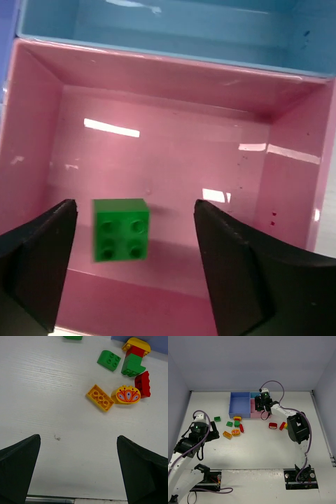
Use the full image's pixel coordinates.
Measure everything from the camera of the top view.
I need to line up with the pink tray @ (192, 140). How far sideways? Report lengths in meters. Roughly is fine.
right by 0.04 meters
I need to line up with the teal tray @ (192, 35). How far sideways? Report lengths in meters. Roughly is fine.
right by 0.04 meters
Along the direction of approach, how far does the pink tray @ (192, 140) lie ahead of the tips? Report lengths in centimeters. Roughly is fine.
approx. 7 centimeters
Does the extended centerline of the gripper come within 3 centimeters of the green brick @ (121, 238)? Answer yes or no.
no
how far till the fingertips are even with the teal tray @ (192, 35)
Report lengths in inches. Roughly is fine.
approx. 5 inches
